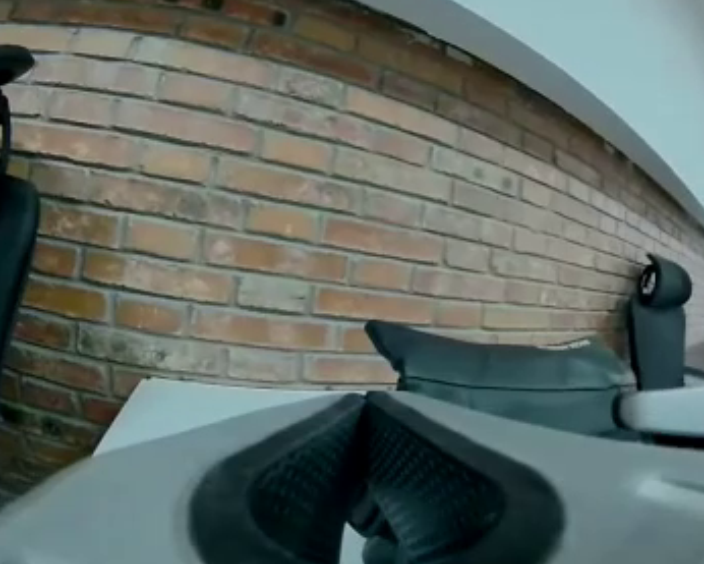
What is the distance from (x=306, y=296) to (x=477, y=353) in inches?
12.35

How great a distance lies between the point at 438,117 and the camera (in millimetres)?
522

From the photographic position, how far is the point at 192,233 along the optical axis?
1.399 ft

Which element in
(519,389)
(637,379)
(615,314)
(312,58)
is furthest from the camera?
(615,314)

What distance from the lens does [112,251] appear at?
393mm

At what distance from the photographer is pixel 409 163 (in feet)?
1.70

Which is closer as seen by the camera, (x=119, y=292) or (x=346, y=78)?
(x=119, y=292)

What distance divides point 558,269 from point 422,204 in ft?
1.43

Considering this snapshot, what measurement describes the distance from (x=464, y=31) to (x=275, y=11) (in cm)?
33.6

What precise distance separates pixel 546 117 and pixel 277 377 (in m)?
0.83

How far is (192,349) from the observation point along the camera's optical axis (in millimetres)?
450

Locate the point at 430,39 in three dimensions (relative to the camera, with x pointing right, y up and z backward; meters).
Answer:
(0.154, 0.480, -0.489)

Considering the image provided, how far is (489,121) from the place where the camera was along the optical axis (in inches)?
22.00

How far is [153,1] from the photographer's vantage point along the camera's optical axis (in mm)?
335

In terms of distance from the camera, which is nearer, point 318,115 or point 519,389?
point 519,389

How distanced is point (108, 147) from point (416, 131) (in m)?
0.51

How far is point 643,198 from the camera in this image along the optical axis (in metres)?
0.81

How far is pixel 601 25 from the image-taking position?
46.0 centimetres

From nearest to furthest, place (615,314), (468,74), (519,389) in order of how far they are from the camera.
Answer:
1. (519,389)
2. (468,74)
3. (615,314)

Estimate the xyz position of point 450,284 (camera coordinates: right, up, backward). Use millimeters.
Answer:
(192, -6, -581)

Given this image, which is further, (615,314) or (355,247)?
(615,314)

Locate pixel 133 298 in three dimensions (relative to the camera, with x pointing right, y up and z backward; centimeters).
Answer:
(-32.8, -3.1, -41.2)

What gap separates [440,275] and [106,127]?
61.9 cm
